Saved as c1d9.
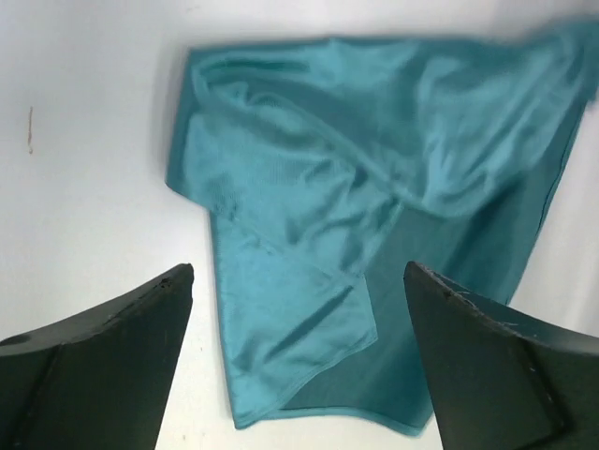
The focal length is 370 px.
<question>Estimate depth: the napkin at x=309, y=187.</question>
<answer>10.8 in</answer>
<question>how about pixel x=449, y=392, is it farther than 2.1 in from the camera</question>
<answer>yes</answer>
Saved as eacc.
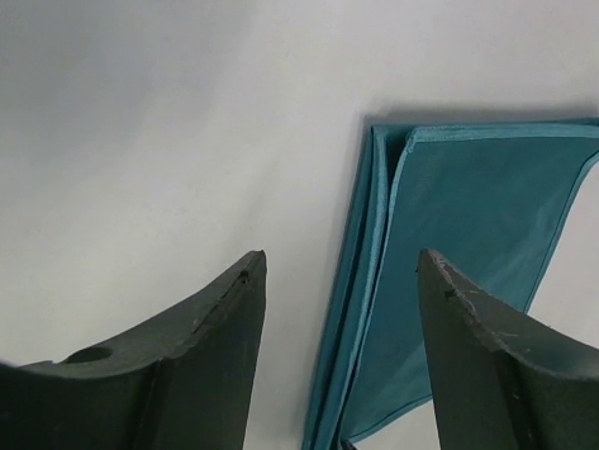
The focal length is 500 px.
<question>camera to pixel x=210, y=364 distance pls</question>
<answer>3.6 in</answer>
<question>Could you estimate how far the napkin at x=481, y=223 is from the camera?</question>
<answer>12.8 in</answer>
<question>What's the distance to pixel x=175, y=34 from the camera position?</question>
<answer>6.5 in</answer>
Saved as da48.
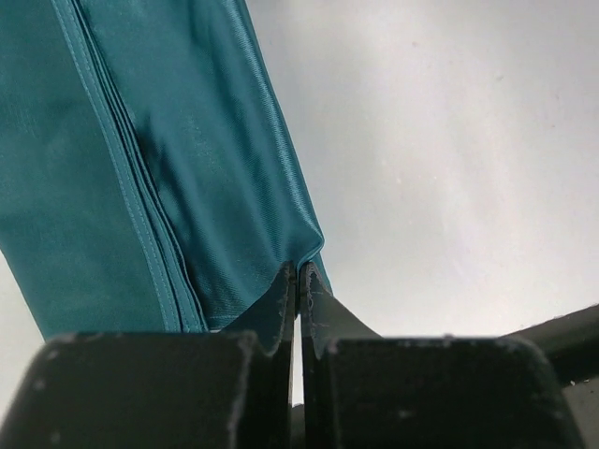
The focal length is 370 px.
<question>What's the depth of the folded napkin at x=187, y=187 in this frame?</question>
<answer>7.0 in</answer>
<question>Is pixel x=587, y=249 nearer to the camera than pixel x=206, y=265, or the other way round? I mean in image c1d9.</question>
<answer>pixel x=206, y=265</answer>
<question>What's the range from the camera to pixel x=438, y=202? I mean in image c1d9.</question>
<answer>12.8 in</answer>
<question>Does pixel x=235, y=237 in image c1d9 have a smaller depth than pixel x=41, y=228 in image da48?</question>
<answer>no</answer>
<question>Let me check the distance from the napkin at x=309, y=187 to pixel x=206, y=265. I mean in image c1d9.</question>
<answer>3.7 in</answer>
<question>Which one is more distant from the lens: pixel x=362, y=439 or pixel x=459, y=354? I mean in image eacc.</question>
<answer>pixel x=362, y=439</answer>
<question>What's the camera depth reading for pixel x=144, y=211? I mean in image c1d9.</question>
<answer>9.3 in</answer>
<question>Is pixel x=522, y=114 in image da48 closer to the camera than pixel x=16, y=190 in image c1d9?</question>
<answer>yes</answer>
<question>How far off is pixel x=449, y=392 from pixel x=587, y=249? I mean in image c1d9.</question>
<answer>17.7 in</answer>
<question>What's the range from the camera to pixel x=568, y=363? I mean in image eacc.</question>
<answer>2.5 in</answer>
